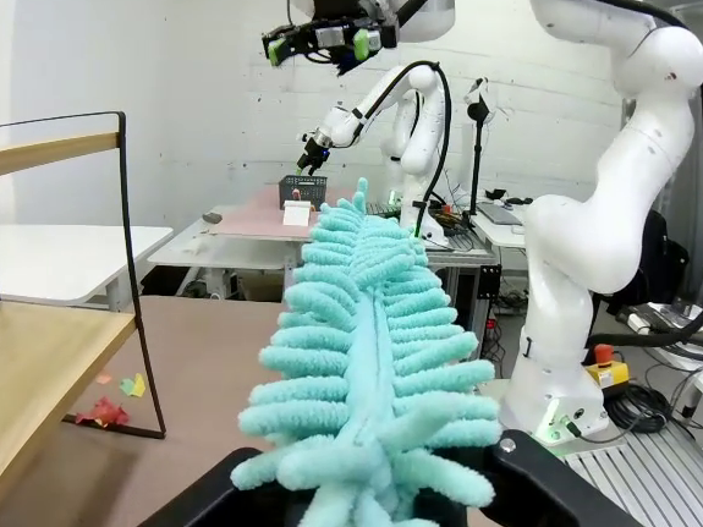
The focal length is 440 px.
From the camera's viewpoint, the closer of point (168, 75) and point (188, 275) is point (188, 275).
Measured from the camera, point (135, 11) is 2.1m away.
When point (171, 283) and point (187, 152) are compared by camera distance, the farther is point (187, 152).
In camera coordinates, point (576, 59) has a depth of 2.8m.
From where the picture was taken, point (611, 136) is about 3.1m away.
